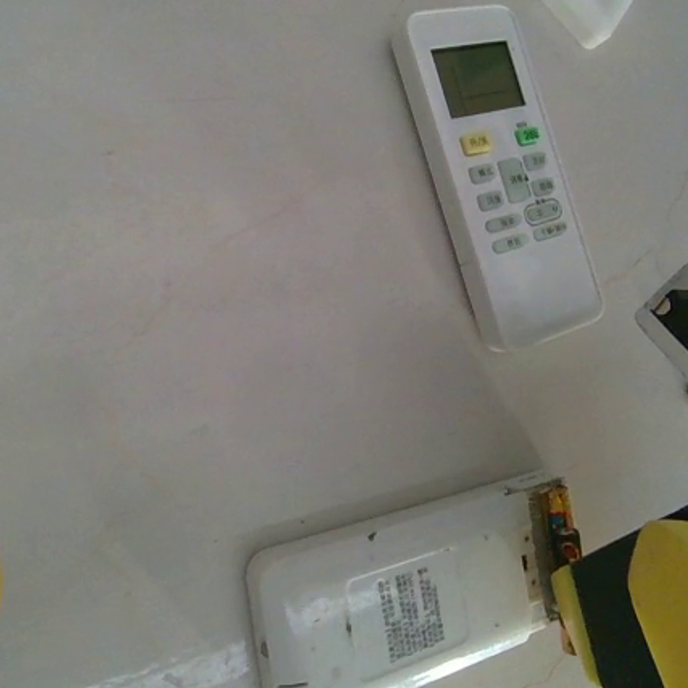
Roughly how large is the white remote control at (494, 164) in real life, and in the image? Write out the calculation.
True size ≈ 12.8 cm
Opposite edges: (447, 10), (548, 338)
Size in the image = √((548 - 447)² + (338 - 10)²) = 343 px
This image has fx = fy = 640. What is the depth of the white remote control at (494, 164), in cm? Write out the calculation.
Distance = focal length · true size / size in the image = 640 · 12.8 / 343 = 23.9 cm
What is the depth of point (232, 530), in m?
0.198
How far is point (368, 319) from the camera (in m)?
0.225
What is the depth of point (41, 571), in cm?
17.6
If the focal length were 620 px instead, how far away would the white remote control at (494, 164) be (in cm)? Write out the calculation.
Distance = focal length · true size / size in the image = 620 · 12.8 / 343 = 23.1 cm
